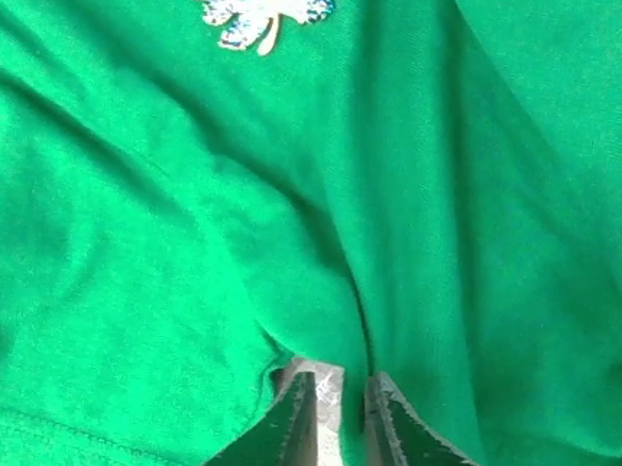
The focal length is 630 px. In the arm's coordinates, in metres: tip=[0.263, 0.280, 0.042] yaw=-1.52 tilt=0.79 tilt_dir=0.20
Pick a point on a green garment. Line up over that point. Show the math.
Green garment: pixel (564, 191)
Where the gripper would land: (348, 372)
Gap right in the picture ≈ 0.055 m
Gap up in the picture ≈ 0.047 m
Picture right, in the arm's axes = (cos(yaw), sin(yaw)) = (cos(-1.52), sin(-1.52)) = (0.051, -0.999)
Picture up, in the arm's axes = (-sin(yaw), cos(yaw)) = (0.999, 0.051)
Move = gap right × picture right + gap up × picture up = 0.055 × (0.051, -0.999) + 0.047 × (0.999, 0.051) = (0.050, -0.053) m
New position = tip + move = (0.263, 0.280) + (0.050, -0.053) = (0.313, 0.227) m
Length of the move = √(0.050² + (-0.053)²) = 0.073 m
Lined up before the move (within 0.02 m)? 0.073 ≥ 0.02, so no
